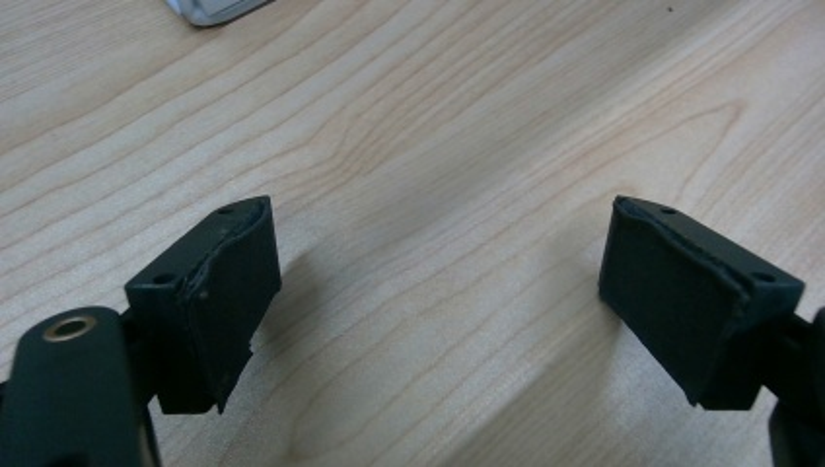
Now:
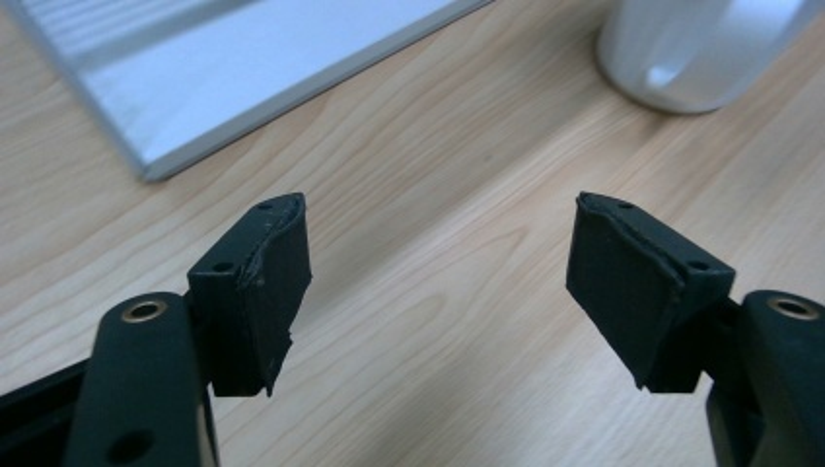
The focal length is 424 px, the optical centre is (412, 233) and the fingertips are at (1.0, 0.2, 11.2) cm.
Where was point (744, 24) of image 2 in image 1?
out of view
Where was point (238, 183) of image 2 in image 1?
[319, 34]
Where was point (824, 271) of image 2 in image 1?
out of view
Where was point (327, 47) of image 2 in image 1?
out of view
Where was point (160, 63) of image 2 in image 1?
out of view
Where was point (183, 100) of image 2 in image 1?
out of view
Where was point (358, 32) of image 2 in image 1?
out of view
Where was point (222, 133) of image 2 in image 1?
out of view
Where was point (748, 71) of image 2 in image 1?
out of view
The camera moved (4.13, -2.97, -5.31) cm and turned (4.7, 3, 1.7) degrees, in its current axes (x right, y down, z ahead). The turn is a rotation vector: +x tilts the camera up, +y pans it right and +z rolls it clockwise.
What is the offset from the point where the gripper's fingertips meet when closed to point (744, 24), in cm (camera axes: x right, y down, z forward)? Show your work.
Match in image 1: out of view, so can't triangulate
Depth by eye ≈ 17.9 cm
Right of the camera = (x - centre x) · depth / focal length = (744 - 412) · 17.9 / 424 = 14.0 cm
Down from the camera = (y - centre y) · depth / focal length = (24 - 233) · 17.9 / 424 = -8.8 cm
Offset = (right, down, depth) - fingertips = (14.0, -8.8, 17.9) - (1.0, 0.2, 11.2) = (13.0, -9.0, 6.7) cm
Would closing now pinch that exact spot? no
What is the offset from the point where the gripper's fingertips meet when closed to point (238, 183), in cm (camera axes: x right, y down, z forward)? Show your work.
Match in image 1: (319, 34)
Lens distortion: small
With the camera's turn undone = (319, 34) rotated by (-4.7, -3, -1.7) degrees = (294, 76)
Parallax in y = 76 - 183 = -107 px
Pixels from centre = 76 - 233 = -157 px
Depth = (focal length · move down - pixels from centre · move ahead) / parallax = (424 · (-2.97) - (-157) · (-5.31)) / (-107) = (-1259.28 - 833.67) / (-107) = -2092.95 / (-107) = 19.6 cm
Right of the camera = (x - centre x) · depth / focal length = (238 - 412) · 19.6 / 424 = -8.0 cm
Down from the camera = (y - centre y) · depth / focal length = (183 - 233) · 19.6 / 424 = -2.3 cm
Offset = (right, down, depth) - fingertips = (-8.0, -2.3, 19.6) - (1.0, 0.2, 11.2) = (-9.0, -2.5, 8.4) cm
Would closing now pinch that exact spot? no
